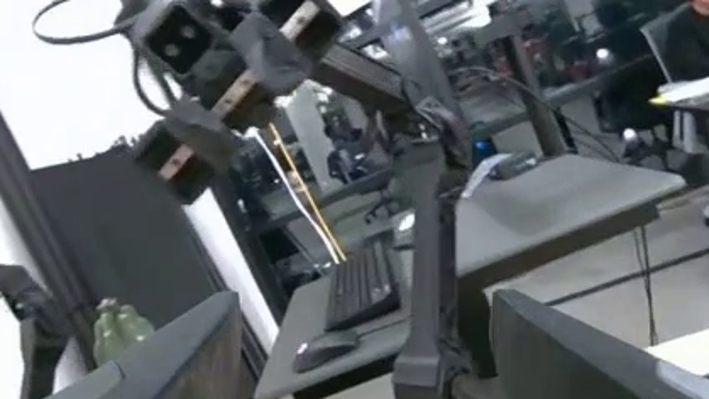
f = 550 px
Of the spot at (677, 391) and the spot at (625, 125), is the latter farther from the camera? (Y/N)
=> Y.
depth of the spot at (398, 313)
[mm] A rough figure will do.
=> 1052 mm.
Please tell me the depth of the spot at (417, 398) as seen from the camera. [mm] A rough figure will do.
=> 565 mm.
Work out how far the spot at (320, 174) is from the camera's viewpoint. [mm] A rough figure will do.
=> 4008 mm.
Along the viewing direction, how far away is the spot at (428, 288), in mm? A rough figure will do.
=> 610 mm.
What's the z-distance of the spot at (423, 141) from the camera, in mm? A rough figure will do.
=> 660 mm.
